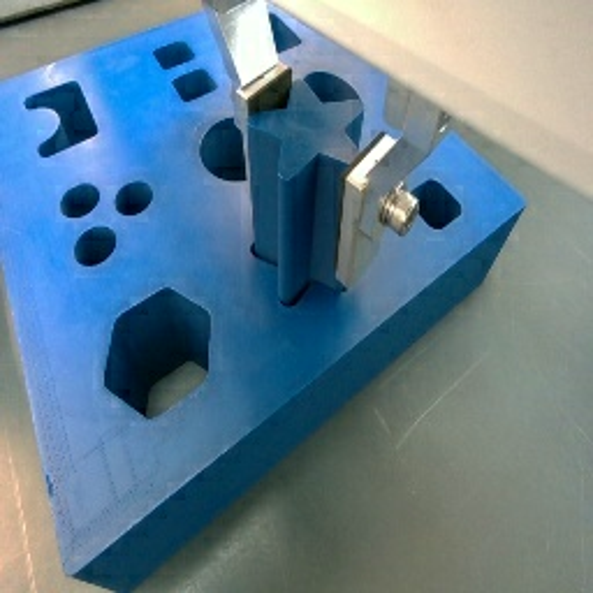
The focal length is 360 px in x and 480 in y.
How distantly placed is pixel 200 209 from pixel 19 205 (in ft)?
0.289

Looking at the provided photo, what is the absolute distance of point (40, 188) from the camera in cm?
18.0

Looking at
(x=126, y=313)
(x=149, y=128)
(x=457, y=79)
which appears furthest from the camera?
(x=149, y=128)

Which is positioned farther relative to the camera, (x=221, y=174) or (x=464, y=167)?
(x=221, y=174)

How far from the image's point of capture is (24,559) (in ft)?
0.502

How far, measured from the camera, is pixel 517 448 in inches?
7.04

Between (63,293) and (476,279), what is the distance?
0.211m

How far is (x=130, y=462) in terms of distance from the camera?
12.4 cm

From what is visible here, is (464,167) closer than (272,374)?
No

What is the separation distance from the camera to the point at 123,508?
119mm

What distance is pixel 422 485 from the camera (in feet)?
0.557

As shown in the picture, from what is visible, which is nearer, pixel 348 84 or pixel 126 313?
pixel 126 313

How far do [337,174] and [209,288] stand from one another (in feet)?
0.233

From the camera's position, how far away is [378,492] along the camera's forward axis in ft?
0.552

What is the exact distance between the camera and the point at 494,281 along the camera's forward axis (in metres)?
0.225

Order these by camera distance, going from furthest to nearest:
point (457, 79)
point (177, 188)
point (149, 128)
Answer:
1. point (149, 128)
2. point (177, 188)
3. point (457, 79)

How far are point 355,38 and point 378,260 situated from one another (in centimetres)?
8.7

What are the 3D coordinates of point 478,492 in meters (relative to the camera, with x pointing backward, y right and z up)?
(-0.169, 0.089, -0.069)

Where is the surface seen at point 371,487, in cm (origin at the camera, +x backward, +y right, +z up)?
(-16.9, 3.8, -6.7)

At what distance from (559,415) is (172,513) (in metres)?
0.192

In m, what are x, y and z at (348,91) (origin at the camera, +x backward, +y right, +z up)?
(-0.205, 0.034, 0.088)

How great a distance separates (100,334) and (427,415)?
0.156 m

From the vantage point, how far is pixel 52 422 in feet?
0.414
